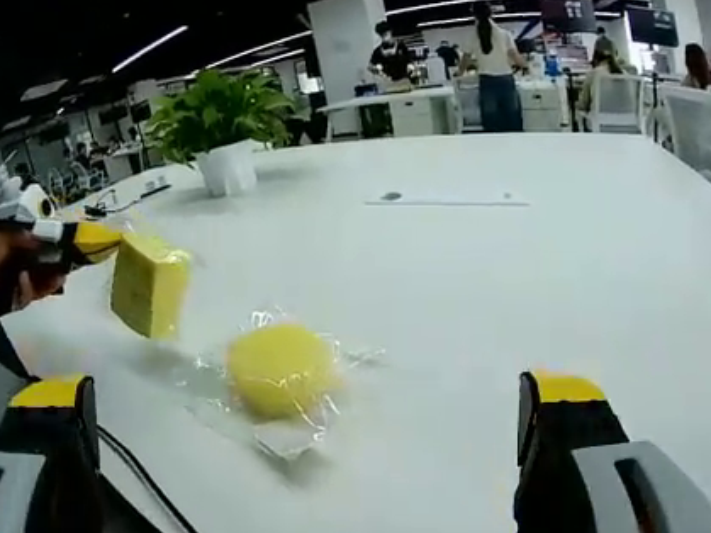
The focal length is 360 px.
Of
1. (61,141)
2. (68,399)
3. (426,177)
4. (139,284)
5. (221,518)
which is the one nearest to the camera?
(68,399)

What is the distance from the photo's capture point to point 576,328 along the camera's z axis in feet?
0.916

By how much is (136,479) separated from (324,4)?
622.9 centimetres

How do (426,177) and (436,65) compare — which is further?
(436,65)

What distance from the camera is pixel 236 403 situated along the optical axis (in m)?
0.273

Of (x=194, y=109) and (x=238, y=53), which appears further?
(x=238, y=53)

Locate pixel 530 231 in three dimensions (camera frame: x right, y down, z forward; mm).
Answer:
(240, -40, 445)

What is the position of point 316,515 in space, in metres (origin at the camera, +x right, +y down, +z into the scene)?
(-0.018, 0.156, 0.182)

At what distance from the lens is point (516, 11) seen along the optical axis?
190.65 inches

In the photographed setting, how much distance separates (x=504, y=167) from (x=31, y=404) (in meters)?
0.794

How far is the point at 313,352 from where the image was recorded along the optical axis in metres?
0.262

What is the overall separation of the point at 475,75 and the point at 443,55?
10.300 ft

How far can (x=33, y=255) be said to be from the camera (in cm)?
25.2

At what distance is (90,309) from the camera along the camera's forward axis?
0.428 m

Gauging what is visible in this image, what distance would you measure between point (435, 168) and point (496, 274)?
0.439 meters

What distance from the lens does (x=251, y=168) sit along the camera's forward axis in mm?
870

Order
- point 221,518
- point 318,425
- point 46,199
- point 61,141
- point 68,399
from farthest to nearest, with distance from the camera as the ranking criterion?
point 61,141, point 46,199, point 318,425, point 221,518, point 68,399

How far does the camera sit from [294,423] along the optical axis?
0.807 feet

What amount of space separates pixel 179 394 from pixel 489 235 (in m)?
0.412

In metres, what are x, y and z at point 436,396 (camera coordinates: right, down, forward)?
(0.064, 0.099, 0.256)

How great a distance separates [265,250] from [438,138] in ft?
2.501

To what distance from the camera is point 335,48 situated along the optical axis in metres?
4.956

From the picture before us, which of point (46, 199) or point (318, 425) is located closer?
point (318, 425)
